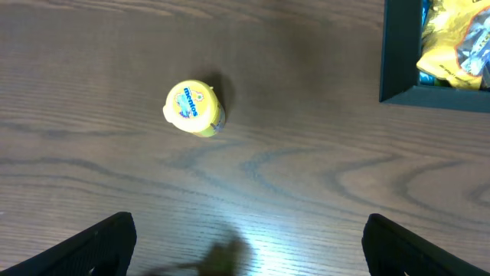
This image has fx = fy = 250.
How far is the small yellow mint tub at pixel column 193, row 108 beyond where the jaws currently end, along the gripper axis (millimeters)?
178 mm
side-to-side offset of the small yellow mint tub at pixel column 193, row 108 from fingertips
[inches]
2.2 in to the left
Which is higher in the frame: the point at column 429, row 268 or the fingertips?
the fingertips
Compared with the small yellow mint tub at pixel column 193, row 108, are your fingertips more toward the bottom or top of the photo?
bottom
